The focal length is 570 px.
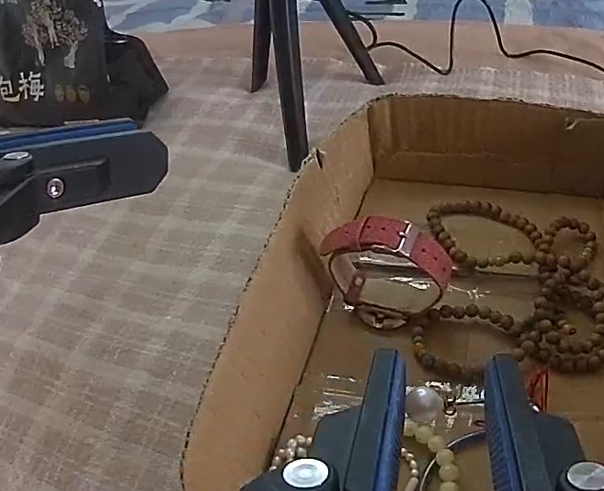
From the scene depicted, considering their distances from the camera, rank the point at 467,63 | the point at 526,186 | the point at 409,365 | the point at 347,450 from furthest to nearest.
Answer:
the point at 467,63
the point at 526,186
the point at 409,365
the point at 347,450

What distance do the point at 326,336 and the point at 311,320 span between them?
0.01 meters

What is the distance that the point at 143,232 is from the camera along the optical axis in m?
0.39

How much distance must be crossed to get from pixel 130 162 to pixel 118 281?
0.691ft

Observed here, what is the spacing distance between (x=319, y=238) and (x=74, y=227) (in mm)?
209

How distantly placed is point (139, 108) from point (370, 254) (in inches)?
12.57

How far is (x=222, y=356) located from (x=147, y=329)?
0.12 meters

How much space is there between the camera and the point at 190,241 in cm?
36.9

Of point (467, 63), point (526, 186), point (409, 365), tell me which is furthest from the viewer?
point (467, 63)

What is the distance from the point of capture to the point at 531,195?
1.087 ft

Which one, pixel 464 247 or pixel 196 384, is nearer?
pixel 196 384

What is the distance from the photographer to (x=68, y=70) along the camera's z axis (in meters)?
0.47

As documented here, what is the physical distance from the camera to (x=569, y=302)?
0.27 meters

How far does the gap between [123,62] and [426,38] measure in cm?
29.4

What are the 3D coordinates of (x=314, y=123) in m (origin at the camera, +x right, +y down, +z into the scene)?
(0.009, -0.097, 0.448)

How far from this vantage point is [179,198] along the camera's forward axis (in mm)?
405

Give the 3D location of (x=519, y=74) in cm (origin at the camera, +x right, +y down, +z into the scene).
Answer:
(18.6, -15.0, 45.2)

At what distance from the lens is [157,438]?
0.27m

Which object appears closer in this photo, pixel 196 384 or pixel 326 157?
pixel 196 384

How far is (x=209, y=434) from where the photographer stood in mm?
203

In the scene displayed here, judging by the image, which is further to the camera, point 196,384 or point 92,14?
point 92,14

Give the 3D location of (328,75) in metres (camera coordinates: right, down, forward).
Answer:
(0.021, -0.155, 0.505)

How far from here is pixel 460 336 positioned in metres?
0.27
